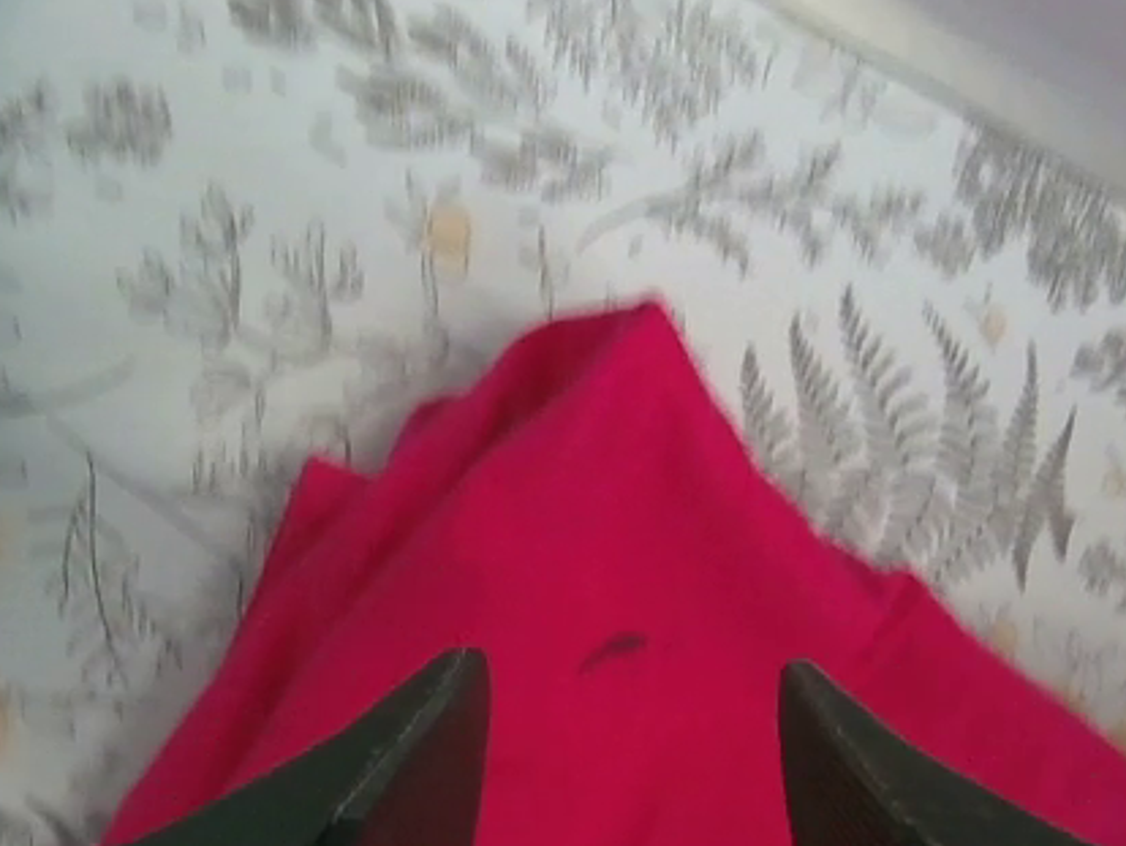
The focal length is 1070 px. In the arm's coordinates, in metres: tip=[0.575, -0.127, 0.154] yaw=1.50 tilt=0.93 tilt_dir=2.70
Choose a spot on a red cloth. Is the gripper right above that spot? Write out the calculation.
Red cloth: at (567, 518)
Where the gripper would land: (454, 622)
Gap right in the image ≈ 0.023 m
Gap up in the image ≈ 0.023 m
Image right, in the arm's axes = (cos(yaw), sin(yaw)) = (cos(1.50), sin(1.50)) = (0.071, 0.997)
Image up, in the arm's axes = (-sin(yaw), cos(yaw)) = (-0.997, 0.071)
Move = gap right * image right + gap up * image up = 0.023 * (0.071, 0.997) + 0.023 * (-0.997, 0.071) = (-0.021, 0.025) m
Target = tip + move = (0.575, -0.127) + (-0.021, 0.025) = (0.554, -0.102) m
Length of the move = sqrt((-0.021)^2 + 0.025^2) = 0.033 m
Lined up (within 0.02 m)? 0.033 >= 0.02, so no
